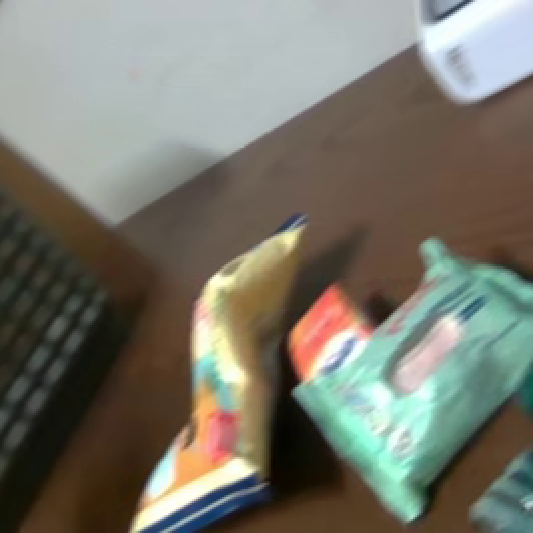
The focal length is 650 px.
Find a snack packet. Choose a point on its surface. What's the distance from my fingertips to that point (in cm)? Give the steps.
Where the fingertips would meet: at (237, 488), depth ≈ 9.5 cm
Snack packet: at (207, 483), depth ≈ 33.7 cm
Ahead = object depth − fingertip depth = 33.7 − 9.5 = 24.2 cm
Right of the fingertips ≈ -1.6 cm
Down from the fingertips ≈ 8.7 cm
Total distance = √(ahead² + right² + down²) = √(24.2² + (-1.6)² + 8.7²) = 25.8 cm
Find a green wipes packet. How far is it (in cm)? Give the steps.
Pixel: (397, 405)
Edge pixels: (350, 459), (506, 271)
Size in pixels = √((506 − 350)² + (459 − 271)²) = 244 px
Physical size ≈ 11.4 cm
Depth = focal length × physical size / size in pixels = 650 × 11.4 / 244 = 30.4 cm
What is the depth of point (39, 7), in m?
0.83
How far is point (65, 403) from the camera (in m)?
0.66
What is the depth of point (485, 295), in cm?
29.4
